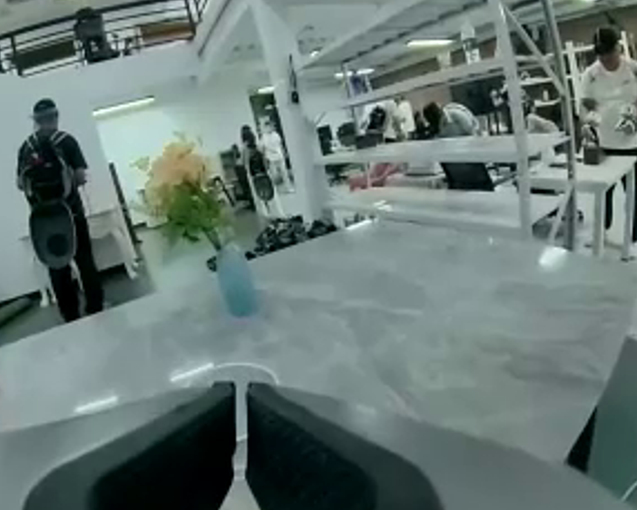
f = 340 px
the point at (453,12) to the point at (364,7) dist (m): 2.60
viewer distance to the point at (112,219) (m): 2.94
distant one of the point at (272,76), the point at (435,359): point at (272,76)
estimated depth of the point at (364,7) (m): 3.86
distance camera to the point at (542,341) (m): 0.36
